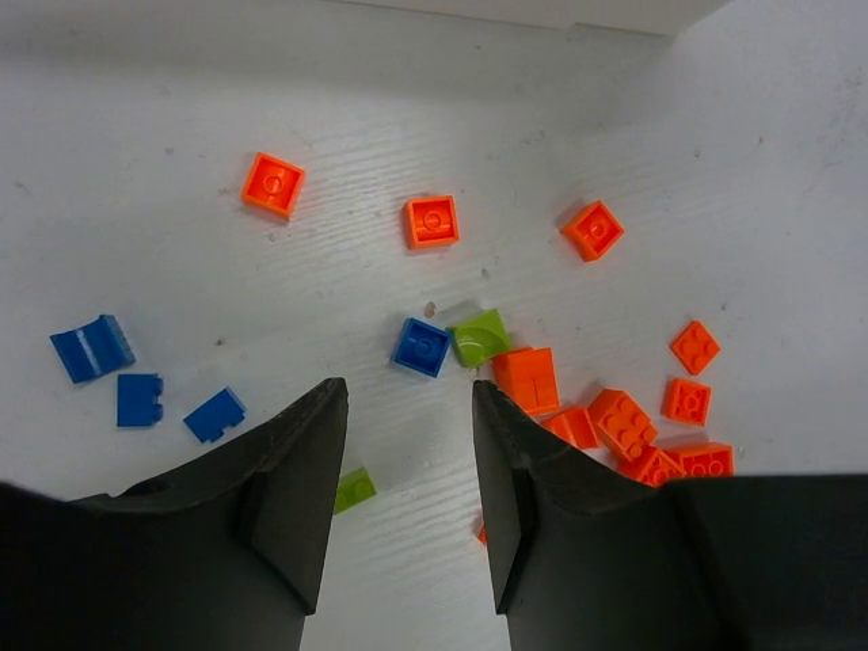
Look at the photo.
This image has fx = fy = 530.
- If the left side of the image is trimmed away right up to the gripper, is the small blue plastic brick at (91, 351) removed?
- Yes
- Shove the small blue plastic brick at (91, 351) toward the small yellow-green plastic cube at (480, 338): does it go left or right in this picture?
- Right
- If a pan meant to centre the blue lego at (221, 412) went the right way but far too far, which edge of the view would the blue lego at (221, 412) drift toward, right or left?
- Right
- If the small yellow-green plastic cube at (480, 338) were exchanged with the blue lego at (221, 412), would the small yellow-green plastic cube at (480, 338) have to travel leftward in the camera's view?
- Yes
